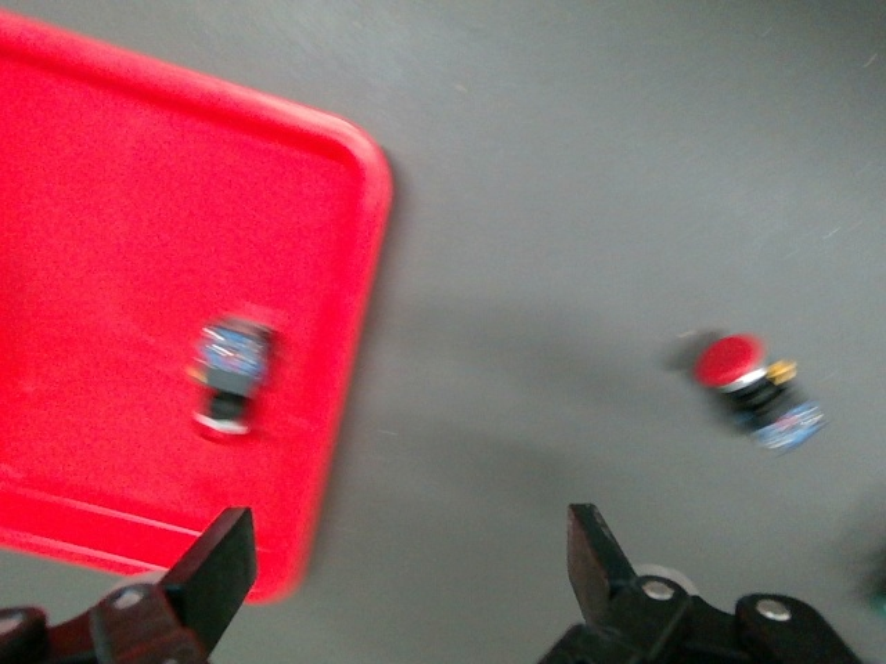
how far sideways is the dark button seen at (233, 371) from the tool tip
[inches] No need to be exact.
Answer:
left 5
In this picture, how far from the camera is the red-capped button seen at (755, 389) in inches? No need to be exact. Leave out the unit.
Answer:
13
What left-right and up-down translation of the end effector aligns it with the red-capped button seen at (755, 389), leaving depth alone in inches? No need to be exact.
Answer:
right 8, up 1
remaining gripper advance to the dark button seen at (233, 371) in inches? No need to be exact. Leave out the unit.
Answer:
6
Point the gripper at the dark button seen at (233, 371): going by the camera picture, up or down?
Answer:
up
